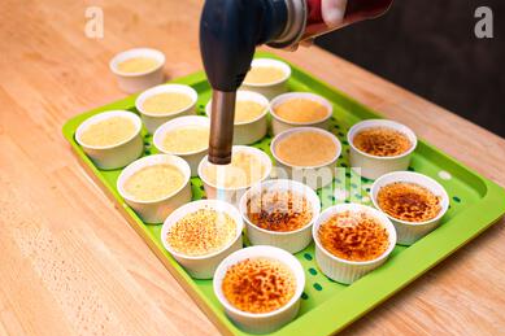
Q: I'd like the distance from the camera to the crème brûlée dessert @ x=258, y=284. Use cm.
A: approximately 73.9 cm
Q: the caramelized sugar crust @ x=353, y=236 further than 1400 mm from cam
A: no
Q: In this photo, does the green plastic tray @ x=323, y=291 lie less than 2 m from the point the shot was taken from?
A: yes
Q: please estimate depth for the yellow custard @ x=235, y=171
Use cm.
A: approximately 87.2 cm
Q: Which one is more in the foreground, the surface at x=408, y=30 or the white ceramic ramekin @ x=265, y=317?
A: the white ceramic ramekin @ x=265, y=317
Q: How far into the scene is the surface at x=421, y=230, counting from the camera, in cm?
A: approximately 79.7 cm
